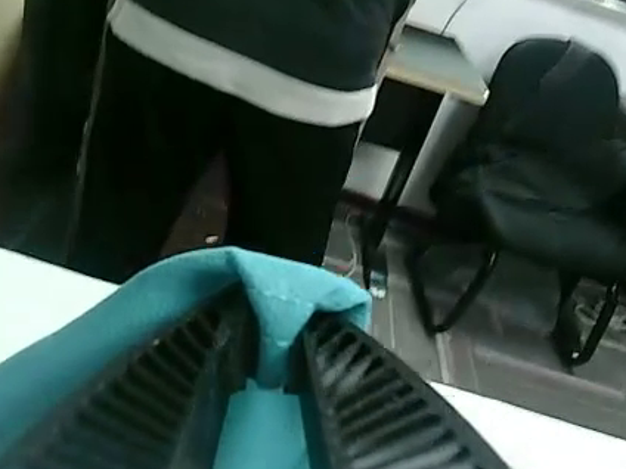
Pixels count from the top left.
The point at (43, 74) lies at roughly 172 centimetres from the camera.
Along the camera's viewing axis, the point at (133, 165) is 105 centimetres out.
The estimated depth of the point at (603, 155) from the camera is 204 centimetres.
Of the two, the black chair near (541, 207) and the point at (118, 264), the farther is the black chair near (541, 207).
Comparing the point at (15, 40) with the point at (386, 319), the nearer to the camera is the point at (15, 40).
The camera sees the point at (613, 50) at a depth of 207 centimetres.
